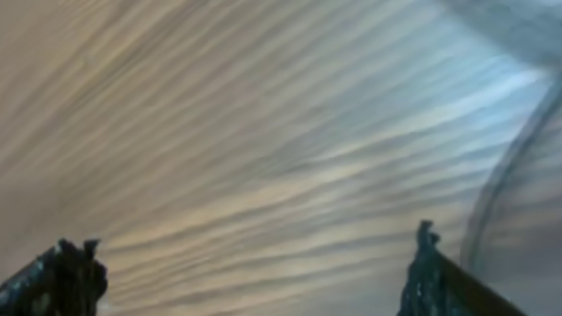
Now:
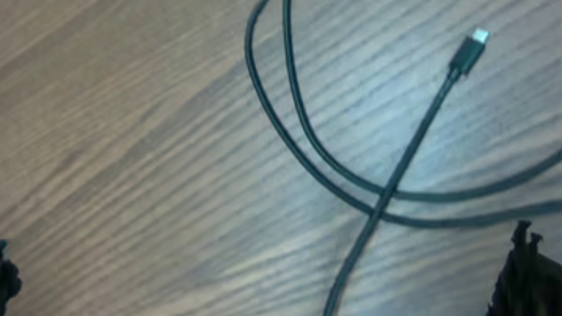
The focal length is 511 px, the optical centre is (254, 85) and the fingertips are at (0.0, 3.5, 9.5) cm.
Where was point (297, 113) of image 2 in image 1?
out of view
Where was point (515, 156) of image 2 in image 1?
out of view
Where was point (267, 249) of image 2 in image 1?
[385, 125]
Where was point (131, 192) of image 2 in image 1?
[198, 46]
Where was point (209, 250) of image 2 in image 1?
[300, 125]
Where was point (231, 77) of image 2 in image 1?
out of view
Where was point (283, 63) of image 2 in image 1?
out of view
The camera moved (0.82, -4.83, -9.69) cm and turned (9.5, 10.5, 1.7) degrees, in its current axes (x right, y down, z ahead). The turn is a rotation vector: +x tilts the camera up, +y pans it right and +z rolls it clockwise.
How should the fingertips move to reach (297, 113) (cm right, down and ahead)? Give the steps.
Match in image 1: out of view, so can't triangulate
Depth by eye ≈ 31.9 cm
Right of the camera = (x - centre x) × depth / focal length = (297 - 254) × 31.9 / 511 = 2.7 cm
Down from the camera = (y - centre y) × depth / focal length = (113 - 85) × 31.9 / 511 = 1.7 cm
From the fingertips = (right, down, depth) - fingertips = (2.7, 1.7, 31.9) - (0.0, 3.5, 9.5) = (2.7, -1.8, 22.4) cm
Would closing now pinch that exact spot? no
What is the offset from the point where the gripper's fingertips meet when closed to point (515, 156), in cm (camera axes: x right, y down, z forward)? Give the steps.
Match in image 1: out of view, so can't triangulate
Depth by eye ≈ 27.6 cm
Right of the camera = (x - centre x) × depth / focal length = (515 - 254) × 27.6 / 511 = 14.1 cm
Down from the camera = (y - centre y) × depth / focal length = (156 - 85) × 27.6 / 511 = 3.8 cm
From the fingertips = (right, down, depth) - fingertips = (14.1, 3.8, 27.6) - (0.0, 3.5, 9.5) = (14.1, 0.3, 18.1) cm
Would closing now pinch that exact spot? no
